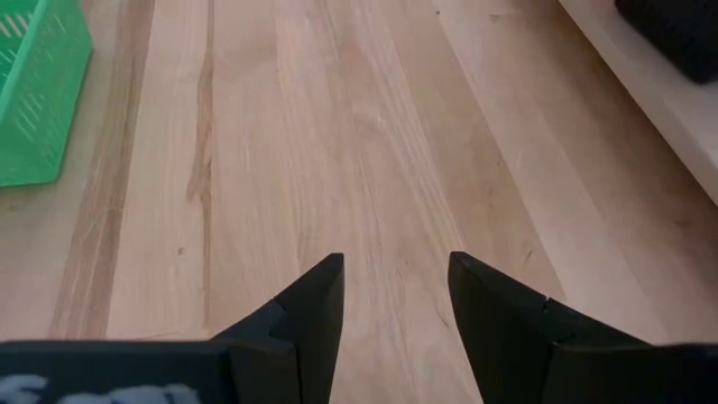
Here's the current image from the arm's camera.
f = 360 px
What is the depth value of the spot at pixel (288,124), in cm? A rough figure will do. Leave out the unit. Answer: 24
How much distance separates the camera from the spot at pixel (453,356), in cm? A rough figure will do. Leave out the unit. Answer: 18
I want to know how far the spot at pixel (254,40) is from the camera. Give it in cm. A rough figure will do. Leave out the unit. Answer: 28
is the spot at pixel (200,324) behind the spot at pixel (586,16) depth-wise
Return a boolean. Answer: False
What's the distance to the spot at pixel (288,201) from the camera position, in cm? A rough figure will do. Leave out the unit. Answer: 22
